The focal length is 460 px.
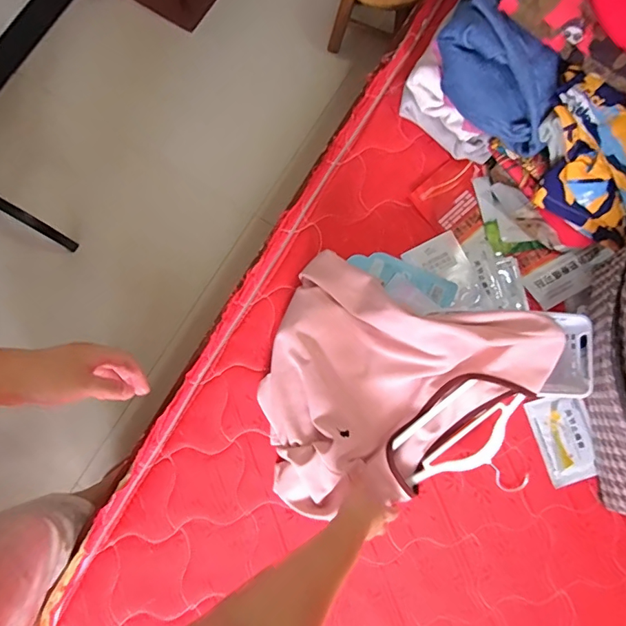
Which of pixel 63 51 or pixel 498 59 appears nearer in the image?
pixel 498 59

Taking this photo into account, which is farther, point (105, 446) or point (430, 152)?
point (105, 446)

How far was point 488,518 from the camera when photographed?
72.3cm

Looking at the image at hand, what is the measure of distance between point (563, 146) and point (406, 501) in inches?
22.59

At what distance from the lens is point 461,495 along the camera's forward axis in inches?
28.72

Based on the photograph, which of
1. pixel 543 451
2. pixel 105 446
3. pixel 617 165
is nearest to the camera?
pixel 617 165

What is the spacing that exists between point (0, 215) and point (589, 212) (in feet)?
4.069

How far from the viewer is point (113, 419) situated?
3.734 ft

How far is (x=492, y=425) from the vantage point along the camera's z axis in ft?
2.268

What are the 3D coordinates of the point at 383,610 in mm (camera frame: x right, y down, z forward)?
(107, 449, 705)

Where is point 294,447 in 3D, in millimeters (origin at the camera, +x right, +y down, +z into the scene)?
(-28, 201, 694)

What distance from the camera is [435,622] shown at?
70.5 centimetres

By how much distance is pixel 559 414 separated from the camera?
2.450ft

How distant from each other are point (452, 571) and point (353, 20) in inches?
50.63

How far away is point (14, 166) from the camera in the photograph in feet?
3.945

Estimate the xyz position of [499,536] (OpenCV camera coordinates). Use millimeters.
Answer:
(289, 346, 721)

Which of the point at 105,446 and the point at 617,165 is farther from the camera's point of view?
the point at 105,446

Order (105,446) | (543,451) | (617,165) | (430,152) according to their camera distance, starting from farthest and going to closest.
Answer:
(105,446) > (430,152) > (543,451) > (617,165)

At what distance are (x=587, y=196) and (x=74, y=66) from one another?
1264mm

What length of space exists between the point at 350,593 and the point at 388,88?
853 millimetres

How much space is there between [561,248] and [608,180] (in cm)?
13.8

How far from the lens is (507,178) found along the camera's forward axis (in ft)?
2.516

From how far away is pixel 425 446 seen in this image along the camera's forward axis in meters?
0.717
